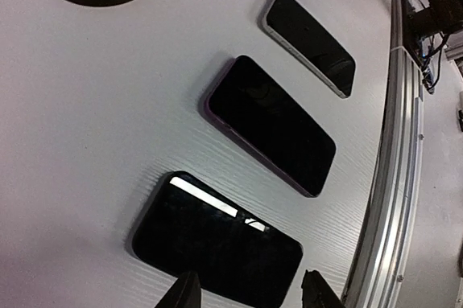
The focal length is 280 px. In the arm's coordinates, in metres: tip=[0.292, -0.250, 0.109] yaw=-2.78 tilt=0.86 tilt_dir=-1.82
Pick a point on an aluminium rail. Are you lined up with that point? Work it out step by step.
Aluminium rail: at (398, 173)
Going straight down, the gripper lands at: (167, 247)
Error right in the image ≈ 0.322 m
Error up in the image ≈ 0.073 m
Image right, in the arm's axes = (cos(yaw), sin(yaw)) = (cos(-2.78), sin(-2.78)) = (-0.935, -0.354)
Image up, in the arm's axes = (-sin(yaw), cos(yaw)) = (0.354, -0.935)
Move = error right × image right + error up × image up = 0.322 × (-0.935, -0.354) + 0.073 × (0.354, -0.935) = (-0.275, -0.182) m
Goal = tip + move = (0.292, -0.250) + (-0.275, -0.182) = (0.017, -0.432) m
Length of the move = √((-0.275)² + (-0.182)²) = 0.330 m
Lined up (within 0.02 m)? 0.330 ≥ 0.02, so no
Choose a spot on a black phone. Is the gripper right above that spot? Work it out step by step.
Black phone: at (216, 243)
Going straight down, the gripper lands at: (167, 247)
Error right in the image ≈ 0.040 m
Error up in the image ≈ 0.002 m
Image right, in the arm's axes = (cos(yaw), sin(yaw)) = (cos(-2.78), sin(-2.78)) = (-0.935, -0.354)
Image up, in the arm's axes = (-sin(yaw), cos(yaw)) = (0.354, -0.935)
Move = error right × image right + error up × image up = 0.040 × (-0.935, -0.354) + 0.002 × (0.354, -0.935) = (-0.037, -0.016) m
Goal = tip + move = (0.292, -0.250) + (-0.037, -0.016) = (0.255, -0.266) m
Length of the move = √((-0.037)² + (-0.016)²) = 0.040 m
Lined up (within 0.02 m)? 0.040 ≥ 0.02, so no
